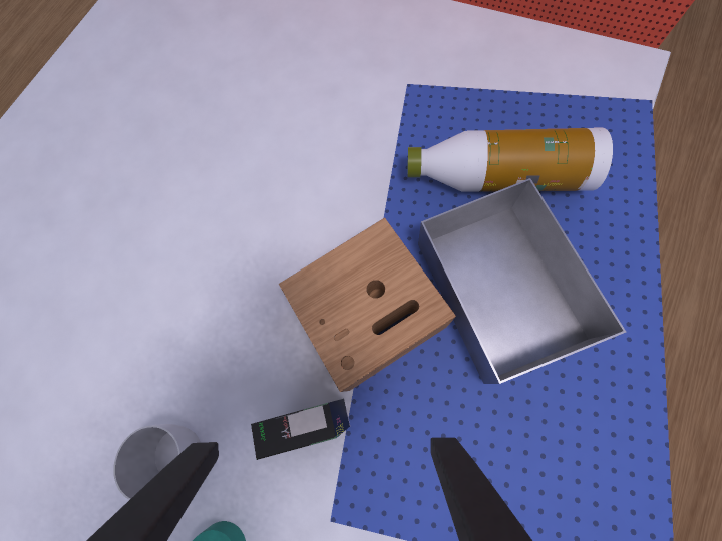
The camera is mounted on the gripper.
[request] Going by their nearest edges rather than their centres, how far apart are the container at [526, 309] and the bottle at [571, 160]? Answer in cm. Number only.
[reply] 0.6
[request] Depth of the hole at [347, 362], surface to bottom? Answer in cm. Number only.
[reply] 0.5
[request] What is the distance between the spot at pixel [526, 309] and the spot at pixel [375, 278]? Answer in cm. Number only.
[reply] 15.3
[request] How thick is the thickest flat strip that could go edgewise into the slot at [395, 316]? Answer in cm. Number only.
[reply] 1.1
